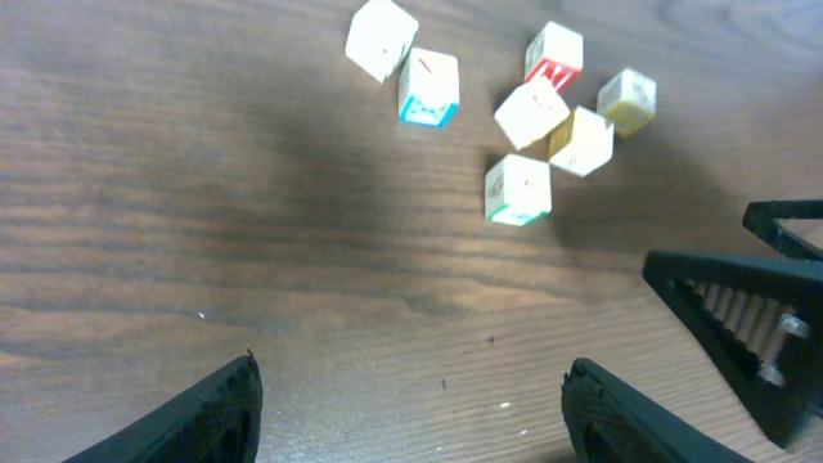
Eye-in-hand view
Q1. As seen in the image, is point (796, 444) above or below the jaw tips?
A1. In the image, point (796, 444) is below the jaw tips.

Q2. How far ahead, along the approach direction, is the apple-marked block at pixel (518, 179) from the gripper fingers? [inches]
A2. Still 6.4 inches.

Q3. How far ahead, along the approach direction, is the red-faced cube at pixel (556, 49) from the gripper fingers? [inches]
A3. Still 9.6 inches.

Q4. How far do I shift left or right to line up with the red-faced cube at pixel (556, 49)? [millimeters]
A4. Looks like 99 millimeters to the right.

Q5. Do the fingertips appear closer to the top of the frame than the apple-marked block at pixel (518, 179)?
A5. No.

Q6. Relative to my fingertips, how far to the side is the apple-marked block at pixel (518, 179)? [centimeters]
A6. 6.1 centimeters to the right, more or less.

